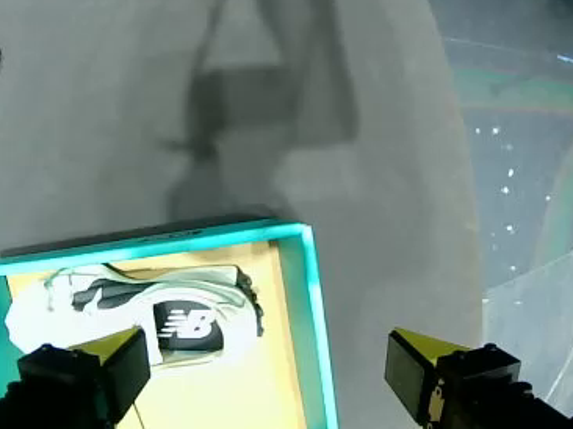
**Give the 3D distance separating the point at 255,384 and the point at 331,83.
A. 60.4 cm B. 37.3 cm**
B

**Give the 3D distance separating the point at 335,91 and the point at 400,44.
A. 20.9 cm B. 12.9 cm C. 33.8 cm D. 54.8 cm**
B

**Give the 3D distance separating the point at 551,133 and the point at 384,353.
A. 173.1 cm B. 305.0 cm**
A

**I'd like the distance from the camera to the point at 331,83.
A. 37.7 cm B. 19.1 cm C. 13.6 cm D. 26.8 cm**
A

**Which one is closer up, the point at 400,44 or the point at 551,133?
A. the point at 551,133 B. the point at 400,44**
B

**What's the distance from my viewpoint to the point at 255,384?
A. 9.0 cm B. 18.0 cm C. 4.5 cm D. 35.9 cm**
D

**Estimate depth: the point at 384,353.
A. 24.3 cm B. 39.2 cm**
B

